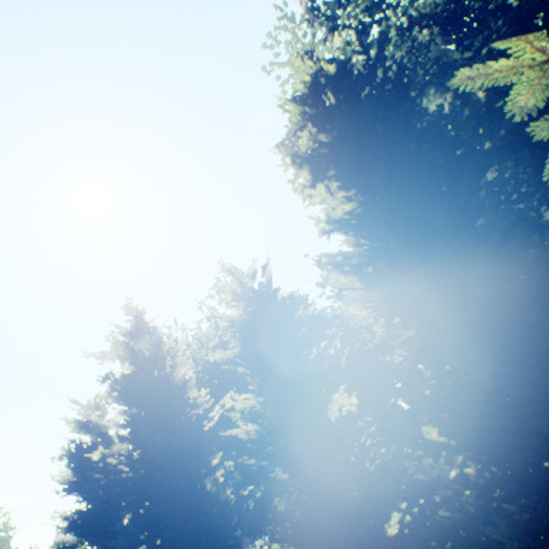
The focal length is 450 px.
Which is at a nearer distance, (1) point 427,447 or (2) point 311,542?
(1) point 427,447

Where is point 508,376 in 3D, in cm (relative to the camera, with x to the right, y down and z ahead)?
(413, 184, 813)

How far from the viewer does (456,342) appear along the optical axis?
803cm

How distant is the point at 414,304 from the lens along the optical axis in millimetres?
9167

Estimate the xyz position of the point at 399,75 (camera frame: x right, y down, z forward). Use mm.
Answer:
(3049, -4858, 11781)

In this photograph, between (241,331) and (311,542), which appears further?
(241,331)

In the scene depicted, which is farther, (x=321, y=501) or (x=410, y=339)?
(x=321, y=501)

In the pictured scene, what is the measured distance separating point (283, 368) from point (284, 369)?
0.12m

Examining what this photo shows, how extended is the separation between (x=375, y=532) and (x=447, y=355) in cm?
468

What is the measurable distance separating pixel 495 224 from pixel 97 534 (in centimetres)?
1592

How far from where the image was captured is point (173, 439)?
14.1 meters

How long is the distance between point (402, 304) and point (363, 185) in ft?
9.95

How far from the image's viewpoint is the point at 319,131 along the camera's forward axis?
12.3m

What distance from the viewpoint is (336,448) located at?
38.9 feet

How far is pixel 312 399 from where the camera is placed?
36.8 feet

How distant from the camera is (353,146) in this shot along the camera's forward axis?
1113 centimetres

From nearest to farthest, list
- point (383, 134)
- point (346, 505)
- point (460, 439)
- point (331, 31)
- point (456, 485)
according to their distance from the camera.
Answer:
point (460, 439)
point (456, 485)
point (346, 505)
point (383, 134)
point (331, 31)

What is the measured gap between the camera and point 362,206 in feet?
32.7

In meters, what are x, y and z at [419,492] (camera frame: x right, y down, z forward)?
(3.16, 4.83, 9.81)

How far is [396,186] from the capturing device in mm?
10795

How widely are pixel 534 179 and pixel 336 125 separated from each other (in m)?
9.41

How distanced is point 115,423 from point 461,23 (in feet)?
63.5

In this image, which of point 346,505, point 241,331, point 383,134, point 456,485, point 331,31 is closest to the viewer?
point 456,485
